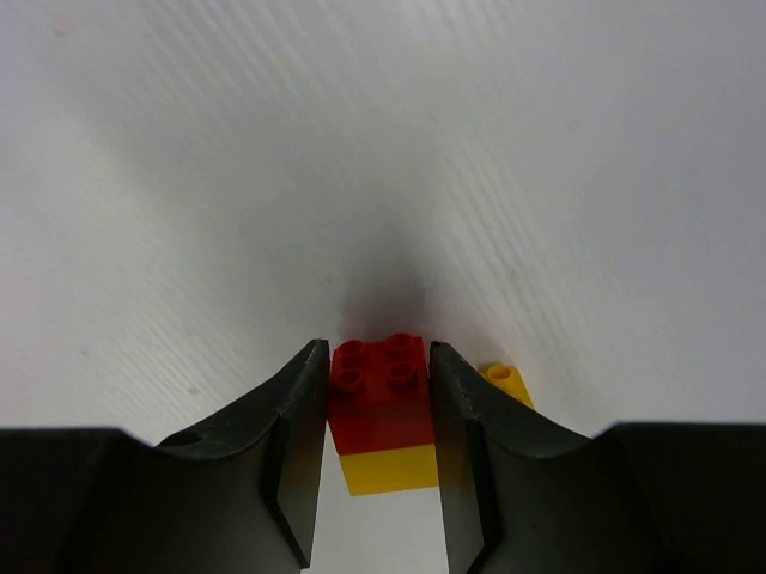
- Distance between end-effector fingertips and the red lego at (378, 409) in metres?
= 0.025
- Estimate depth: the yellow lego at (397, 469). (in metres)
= 0.139
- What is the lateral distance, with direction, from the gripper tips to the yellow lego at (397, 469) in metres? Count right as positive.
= +0.006
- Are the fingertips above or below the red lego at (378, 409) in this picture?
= above
